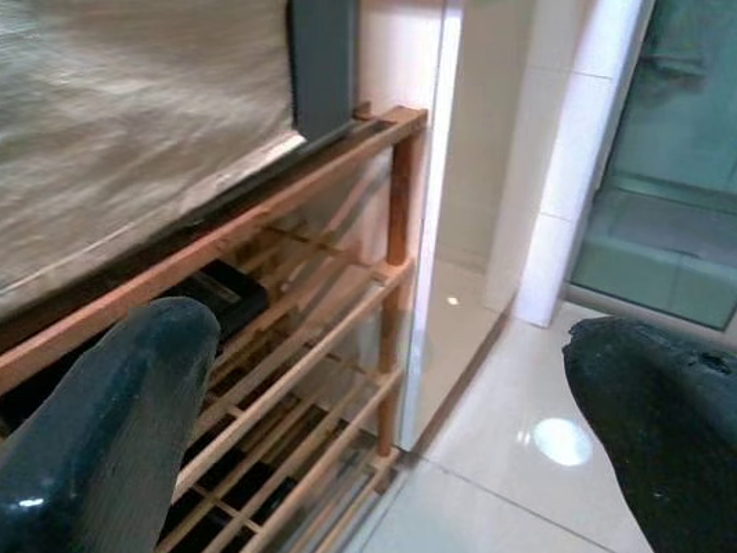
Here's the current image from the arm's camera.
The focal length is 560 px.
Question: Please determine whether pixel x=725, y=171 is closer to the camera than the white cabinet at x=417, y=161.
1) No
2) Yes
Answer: 1)

